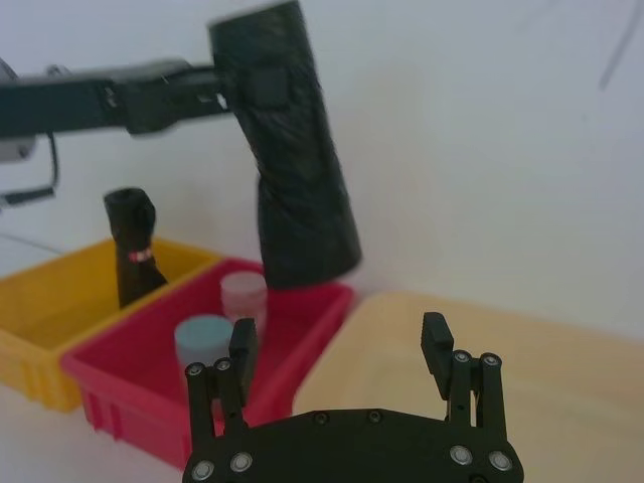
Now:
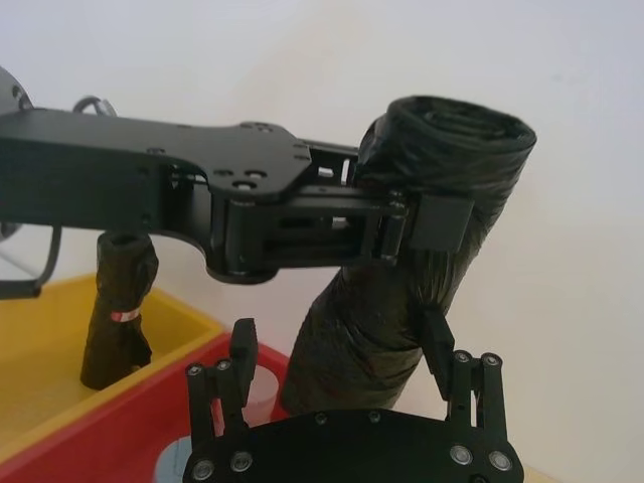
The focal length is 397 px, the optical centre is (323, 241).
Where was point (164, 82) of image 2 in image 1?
[126, 65]
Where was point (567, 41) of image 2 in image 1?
out of view
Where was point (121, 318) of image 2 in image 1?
[137, 257]
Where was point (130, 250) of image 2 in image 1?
[130, 202]
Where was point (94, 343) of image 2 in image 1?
[122, 282]
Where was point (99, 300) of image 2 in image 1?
[117, 247]
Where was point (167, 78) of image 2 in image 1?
[128, 62]
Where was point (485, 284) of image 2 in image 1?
[406, 166]
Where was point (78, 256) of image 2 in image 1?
[97, 229]
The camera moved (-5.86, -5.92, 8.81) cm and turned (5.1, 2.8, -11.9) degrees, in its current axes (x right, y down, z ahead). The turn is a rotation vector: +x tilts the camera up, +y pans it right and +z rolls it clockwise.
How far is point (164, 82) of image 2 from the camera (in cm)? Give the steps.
In image 1: (126, 65)
Lens distortion: small
Without the rotation = (126, 65) rotated by (-5.1, -2.8, 11.9) degrees = (146, 64)
Shift in x = 146 - 164 = -18 px
Pixels from centre = 146 - 323 = -177 px
Depth = (focal length × move right - pixels from centre × move ahead) / shift = (397 × (-5.86) - (-177) × 8.81) / (-18) = (-2326.42 - (-1559.37)) / (-18) = -767.05 / (-18) = 42.6 cm
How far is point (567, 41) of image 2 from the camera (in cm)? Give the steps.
In image 1: out of view, so can't triangulate
Depth ≈ 26.9 cm
